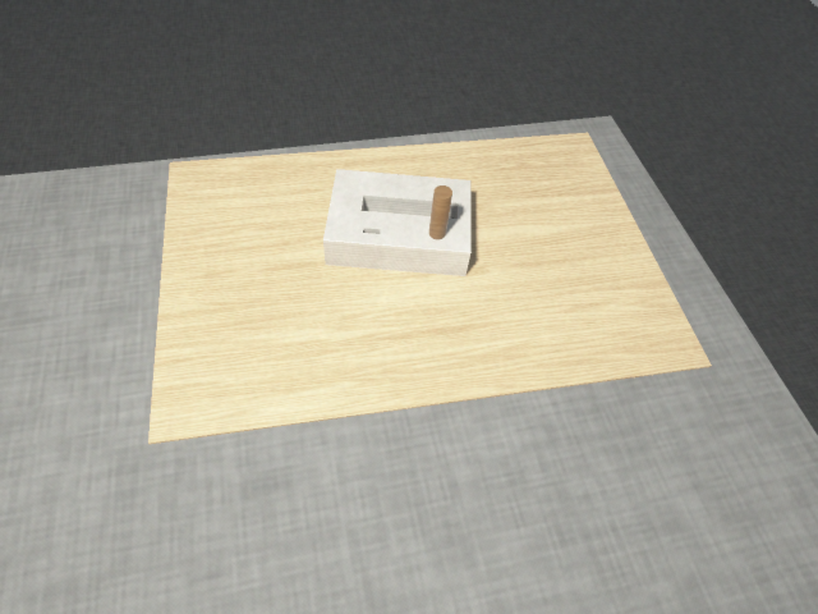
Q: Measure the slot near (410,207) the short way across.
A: 2.1cm
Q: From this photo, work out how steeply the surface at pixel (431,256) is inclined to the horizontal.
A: 90 deg
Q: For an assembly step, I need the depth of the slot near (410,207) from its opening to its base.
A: 2.2cm
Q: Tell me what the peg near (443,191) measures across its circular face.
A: 1.7cm
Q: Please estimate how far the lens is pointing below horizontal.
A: 55 deg
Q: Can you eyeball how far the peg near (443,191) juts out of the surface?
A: 5.4cm
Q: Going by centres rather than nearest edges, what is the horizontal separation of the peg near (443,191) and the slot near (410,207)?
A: 4.2cm
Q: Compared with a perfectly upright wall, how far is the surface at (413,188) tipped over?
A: 90 deg
